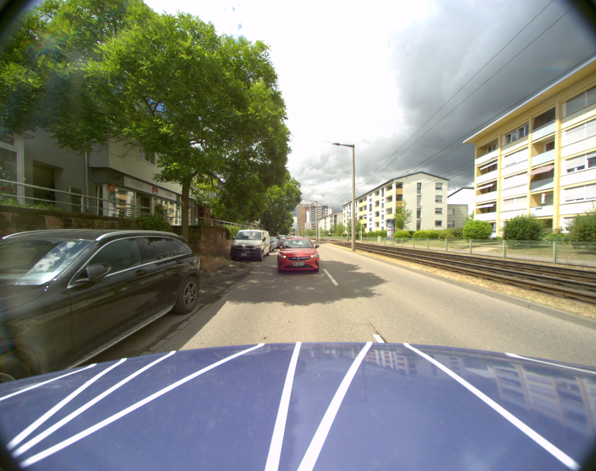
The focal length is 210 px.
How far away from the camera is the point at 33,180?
24.7 feet

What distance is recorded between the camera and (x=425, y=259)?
1354 centimetres

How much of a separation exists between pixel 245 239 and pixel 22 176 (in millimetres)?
9394

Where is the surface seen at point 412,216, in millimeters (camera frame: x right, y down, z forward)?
(24534, -4623, 45406)

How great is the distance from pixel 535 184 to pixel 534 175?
3.63 ft

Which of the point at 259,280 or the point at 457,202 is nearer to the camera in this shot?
the point at 259,280

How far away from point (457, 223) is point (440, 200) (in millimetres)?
6913

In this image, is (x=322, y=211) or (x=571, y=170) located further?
(x=322, y=211)

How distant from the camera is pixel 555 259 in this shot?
10.3m

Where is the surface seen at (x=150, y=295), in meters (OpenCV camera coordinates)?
(-2.24, 0.87, 3.15)

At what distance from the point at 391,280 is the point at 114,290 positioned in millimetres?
7399

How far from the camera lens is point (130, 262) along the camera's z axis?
9.84ft

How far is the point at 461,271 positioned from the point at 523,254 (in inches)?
415

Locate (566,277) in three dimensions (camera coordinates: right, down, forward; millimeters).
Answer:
(9742, 1431, 7625)

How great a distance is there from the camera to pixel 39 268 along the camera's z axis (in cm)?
300

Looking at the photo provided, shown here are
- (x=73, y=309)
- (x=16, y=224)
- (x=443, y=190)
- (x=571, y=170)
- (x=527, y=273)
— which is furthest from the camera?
(x=443, y=190)

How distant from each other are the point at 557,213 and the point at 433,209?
88.1 ft

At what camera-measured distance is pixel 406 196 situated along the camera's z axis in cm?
4536

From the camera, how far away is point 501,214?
1010 inches

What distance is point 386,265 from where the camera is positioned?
33.9ft

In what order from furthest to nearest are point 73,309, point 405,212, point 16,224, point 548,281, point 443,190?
point 443,190, point 405,212, point 548,281, point 16,224, point 73,309

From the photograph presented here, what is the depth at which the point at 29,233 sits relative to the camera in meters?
3.79

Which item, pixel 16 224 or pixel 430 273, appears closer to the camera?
pixel 16 224
